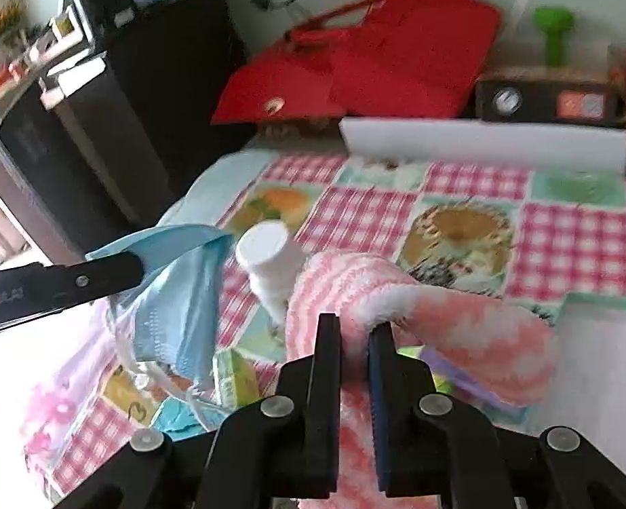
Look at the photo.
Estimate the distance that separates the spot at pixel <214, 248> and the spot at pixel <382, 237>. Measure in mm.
257 millimeters.
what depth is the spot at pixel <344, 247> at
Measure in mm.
448 millimeters.
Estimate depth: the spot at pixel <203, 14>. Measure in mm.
726 millimeters.
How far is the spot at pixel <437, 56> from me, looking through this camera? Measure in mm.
491 millimeters.
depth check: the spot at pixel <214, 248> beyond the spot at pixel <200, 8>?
No.
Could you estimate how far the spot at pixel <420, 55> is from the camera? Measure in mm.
495 millimeters.
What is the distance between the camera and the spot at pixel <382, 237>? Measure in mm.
438 millimeters.
